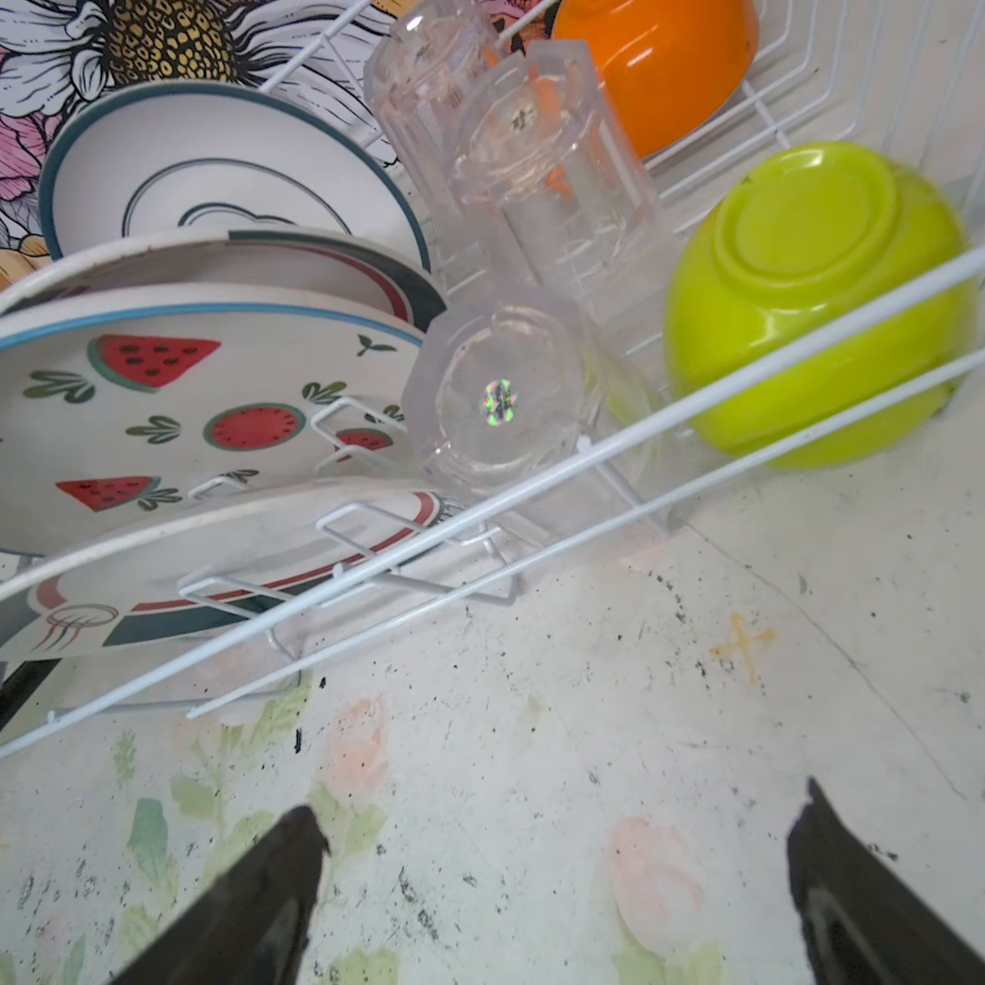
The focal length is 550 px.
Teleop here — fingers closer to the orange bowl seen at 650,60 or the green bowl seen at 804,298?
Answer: green bowl
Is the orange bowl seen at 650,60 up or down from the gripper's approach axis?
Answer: up
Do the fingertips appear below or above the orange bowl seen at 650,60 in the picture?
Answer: below
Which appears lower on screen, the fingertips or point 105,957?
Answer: point 105,957
